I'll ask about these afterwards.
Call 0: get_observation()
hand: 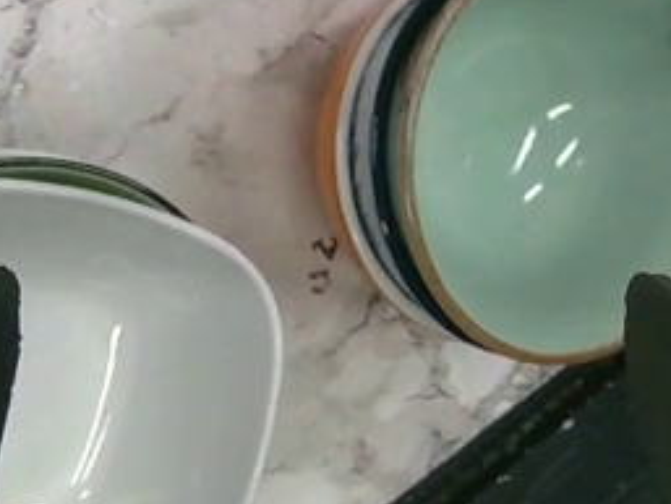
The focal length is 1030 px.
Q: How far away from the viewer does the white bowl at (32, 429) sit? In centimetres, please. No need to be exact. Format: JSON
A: {"result_cm": 24}
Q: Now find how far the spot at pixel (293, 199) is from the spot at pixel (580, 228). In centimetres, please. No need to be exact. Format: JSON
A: {"result_cm": 9}
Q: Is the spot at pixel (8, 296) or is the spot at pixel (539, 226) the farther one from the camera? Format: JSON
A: {"result": "spot at pixel (539, 226)"}
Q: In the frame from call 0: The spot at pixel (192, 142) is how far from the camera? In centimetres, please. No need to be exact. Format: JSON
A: {"result_cm": 32}
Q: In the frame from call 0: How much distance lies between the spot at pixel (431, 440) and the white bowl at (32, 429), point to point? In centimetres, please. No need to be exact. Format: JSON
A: {"result_cm": 17}
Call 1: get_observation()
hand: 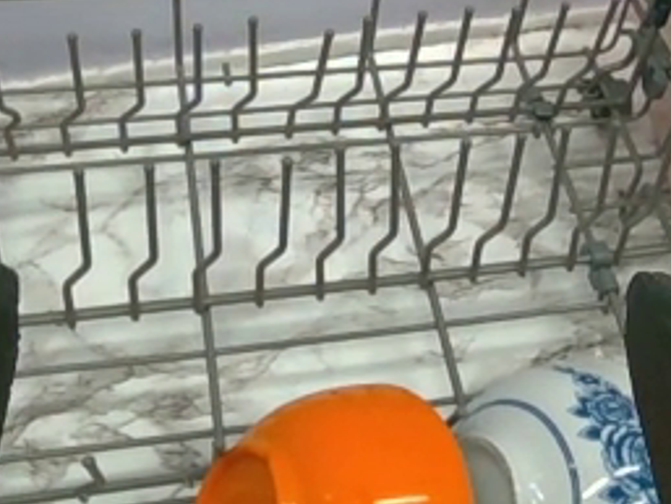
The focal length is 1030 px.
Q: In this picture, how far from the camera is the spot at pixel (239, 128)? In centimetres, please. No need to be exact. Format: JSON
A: {"result_cm": 58}
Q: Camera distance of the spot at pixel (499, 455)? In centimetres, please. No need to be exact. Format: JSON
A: {"result_cm": 36}
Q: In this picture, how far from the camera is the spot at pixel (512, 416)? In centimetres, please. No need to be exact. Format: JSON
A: {"result_cm": 37}
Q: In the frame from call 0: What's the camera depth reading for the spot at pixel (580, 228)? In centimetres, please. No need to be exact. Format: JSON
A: {"result_cm": 33}
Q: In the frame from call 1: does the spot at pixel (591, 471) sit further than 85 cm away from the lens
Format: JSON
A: {"result": false}
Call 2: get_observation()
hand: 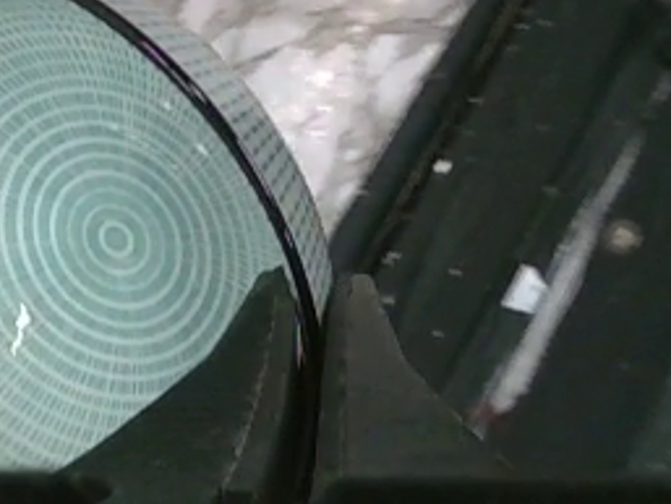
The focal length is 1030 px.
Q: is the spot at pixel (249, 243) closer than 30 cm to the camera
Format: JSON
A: {"result": true}
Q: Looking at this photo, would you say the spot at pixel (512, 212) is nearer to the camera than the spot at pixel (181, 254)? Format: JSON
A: {"result": false}
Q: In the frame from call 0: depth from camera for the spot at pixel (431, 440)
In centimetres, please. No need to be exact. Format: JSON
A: {"result_cm": 38}
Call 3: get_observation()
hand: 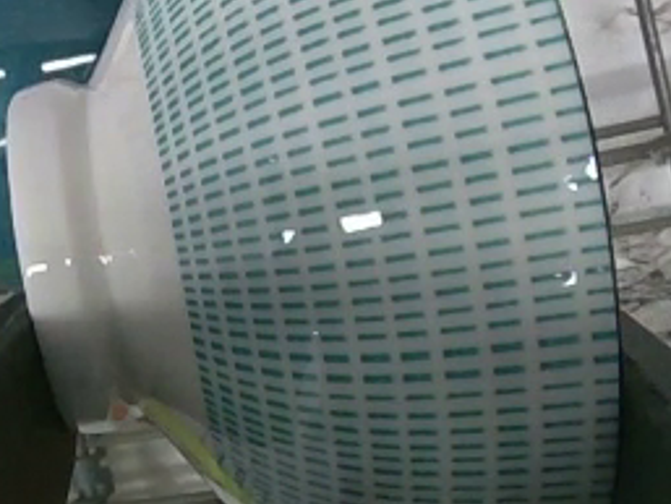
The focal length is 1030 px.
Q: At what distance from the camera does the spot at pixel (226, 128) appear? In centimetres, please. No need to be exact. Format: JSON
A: {"result_cm": 11}
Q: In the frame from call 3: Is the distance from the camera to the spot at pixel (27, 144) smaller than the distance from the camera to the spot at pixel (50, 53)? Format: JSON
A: {"result": true}
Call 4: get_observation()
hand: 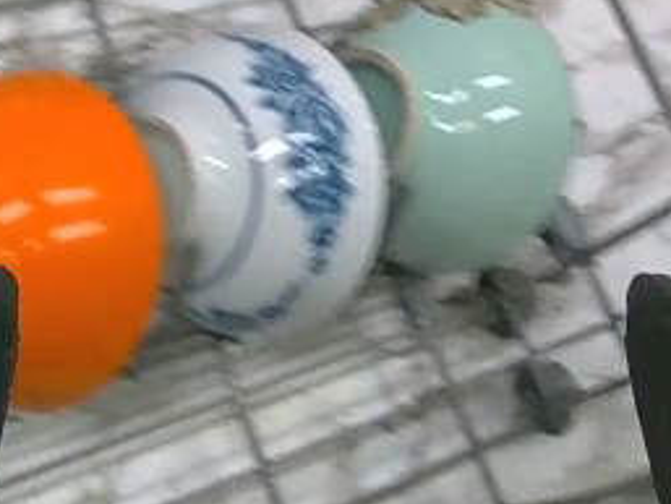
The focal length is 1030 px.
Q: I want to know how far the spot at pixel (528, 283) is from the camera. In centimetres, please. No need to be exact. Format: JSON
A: {"result_cm": 50}
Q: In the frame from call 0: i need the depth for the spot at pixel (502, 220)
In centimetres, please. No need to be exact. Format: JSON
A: {"result_cm": 32}
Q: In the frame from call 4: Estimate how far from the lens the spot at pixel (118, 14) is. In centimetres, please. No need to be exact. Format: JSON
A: {"result_cm": 48}
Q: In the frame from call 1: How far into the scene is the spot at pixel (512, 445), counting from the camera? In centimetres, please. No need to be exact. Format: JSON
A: {"result_cm": 36}
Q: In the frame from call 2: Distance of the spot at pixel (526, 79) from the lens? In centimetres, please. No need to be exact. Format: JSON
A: {"result_cm": 36}
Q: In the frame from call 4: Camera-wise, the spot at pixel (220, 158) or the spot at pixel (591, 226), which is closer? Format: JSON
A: {"result": "spot at pixel (220, 158)"}
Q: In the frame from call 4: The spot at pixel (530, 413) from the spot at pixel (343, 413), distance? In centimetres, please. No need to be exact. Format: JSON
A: {"result_cm": 9}
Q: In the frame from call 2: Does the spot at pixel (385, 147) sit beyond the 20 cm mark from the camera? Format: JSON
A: {"result": true}
